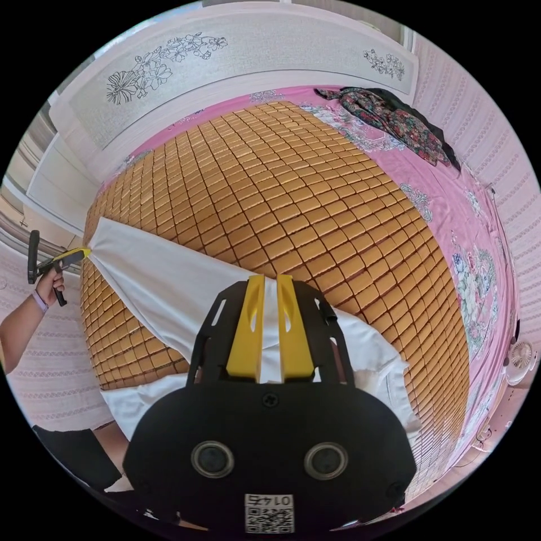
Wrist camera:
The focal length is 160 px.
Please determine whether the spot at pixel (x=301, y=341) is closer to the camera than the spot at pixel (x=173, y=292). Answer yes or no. yes
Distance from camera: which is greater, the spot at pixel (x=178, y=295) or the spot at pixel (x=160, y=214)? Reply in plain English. Comparing the spot at pixel (x=178, y=295) with the spot at pixel (x=160, y=214), the object at greater depth is the spot at pixel (x=160, y=214).
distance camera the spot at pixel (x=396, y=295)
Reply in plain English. The range from the camera to the spot at pixel (x=396, y=295) is 204 mm.
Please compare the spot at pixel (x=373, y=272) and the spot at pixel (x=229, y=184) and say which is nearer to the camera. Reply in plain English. In the comparison between the spot at pixel (x=373, y=272) and the spot at pixel (x=229, y=184), the closer to the camera is the spot at pixel (x=373, y=272).
